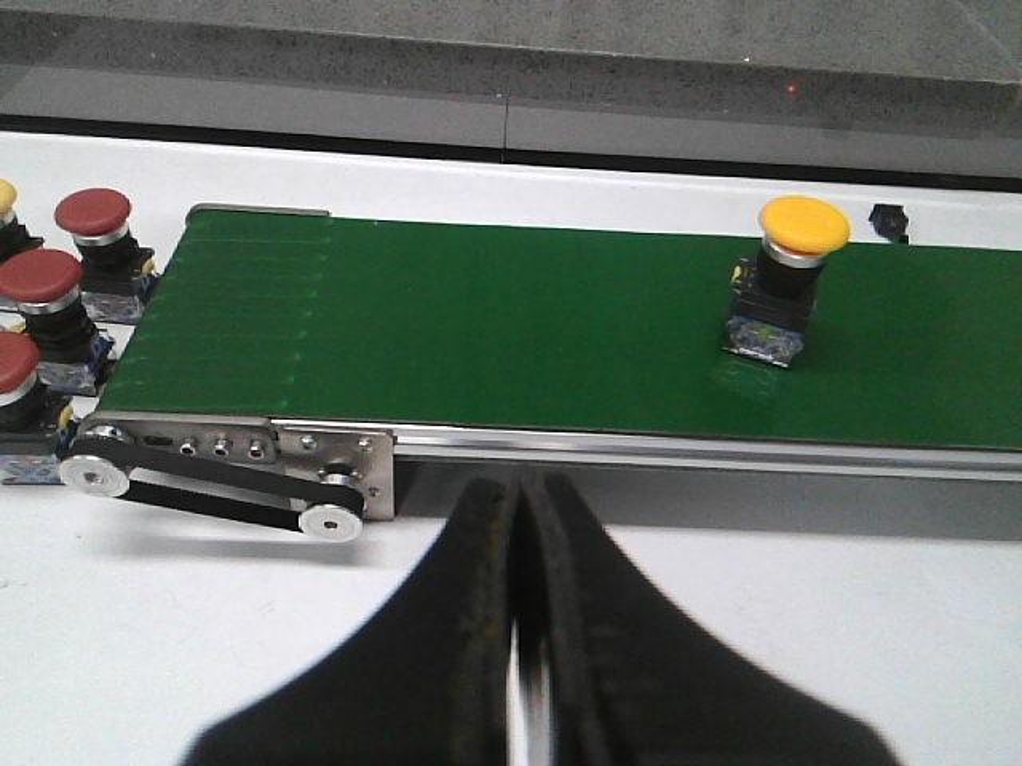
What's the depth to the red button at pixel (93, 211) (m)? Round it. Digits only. 0.42
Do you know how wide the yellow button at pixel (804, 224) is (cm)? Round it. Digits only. 4
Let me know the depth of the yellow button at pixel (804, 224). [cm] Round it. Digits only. 34
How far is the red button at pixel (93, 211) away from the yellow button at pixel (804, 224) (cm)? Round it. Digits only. 36
